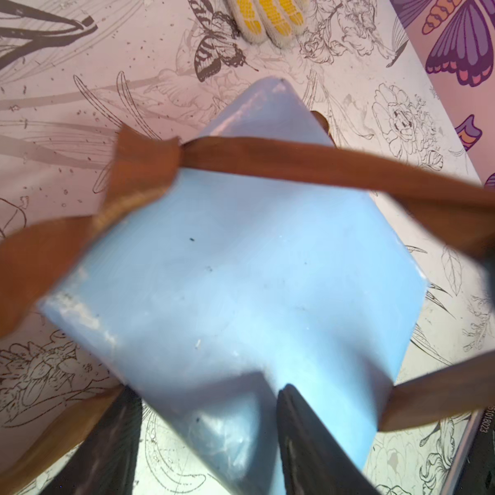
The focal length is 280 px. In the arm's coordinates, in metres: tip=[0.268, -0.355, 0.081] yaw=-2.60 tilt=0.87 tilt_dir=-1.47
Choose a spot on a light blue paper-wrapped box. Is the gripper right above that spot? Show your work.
Light blue paper-wrapped box: at (255, 286)
Spot straight below the gripper: (211, 399)
Gap right in the image ≈ 0.011 m
Gap up in the image ≈ 0.035 m
Image right, in the arm's axes = (cos(yaw), sin(yaw)) = (cos(-2.60), sin(-2.60)) = (-0.857, -0.516)
Image up, in the arm's axes = (-sin(yaw), cos(yaw)) = (0.516, -0.857)
Move = gap right × image right + gap up × image up = 0.011 × (-0.857, -0.516) + 0.035 × (0.516, -0.857) = (0.009, -0.036) m
Target = tip + move = (0.268, -0.355) + (0.009, -0.036) = (0.277, -0.391) m
Length of the move = √(0.009² + (-0.036)²) = 0.037 m
Lined up (within 0.02 m)? 0.037 ≥ 0.02, so no
